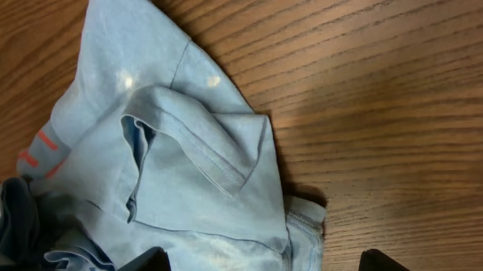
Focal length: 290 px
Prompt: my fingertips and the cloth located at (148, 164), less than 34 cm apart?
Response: Yes

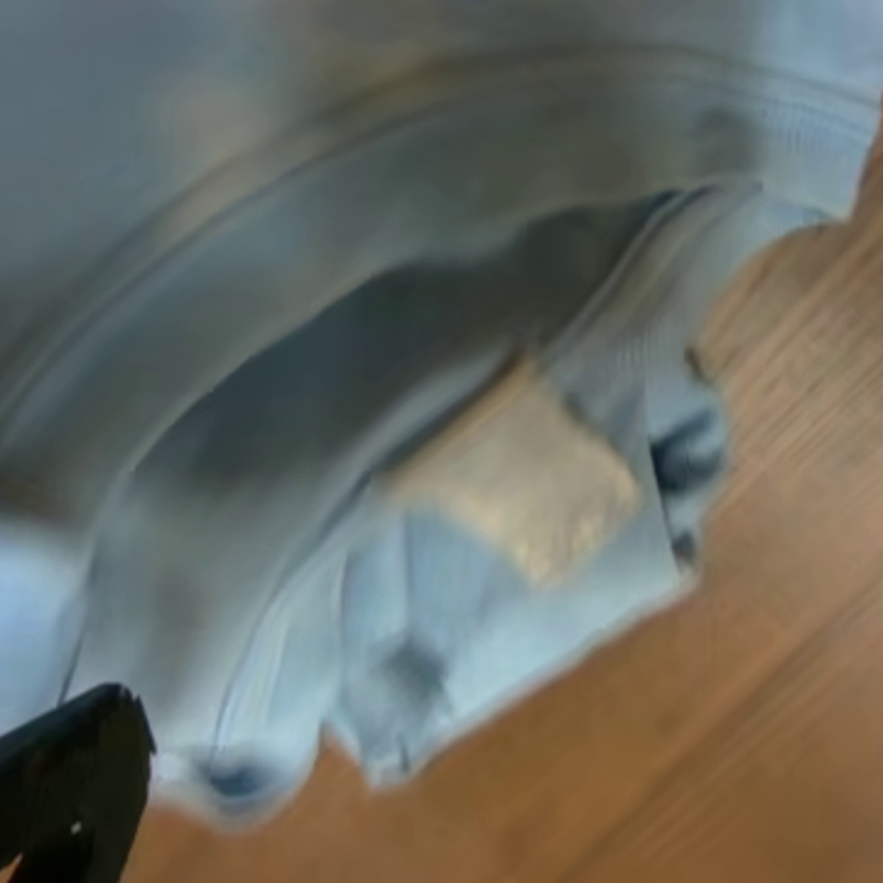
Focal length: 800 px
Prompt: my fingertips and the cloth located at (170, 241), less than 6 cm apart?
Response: No

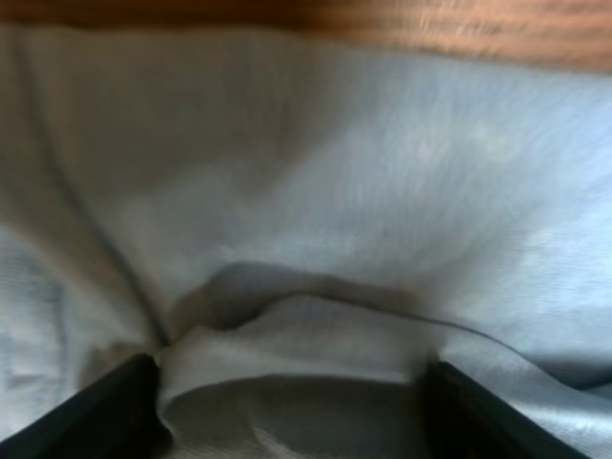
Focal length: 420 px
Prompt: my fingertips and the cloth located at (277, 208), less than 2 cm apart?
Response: No

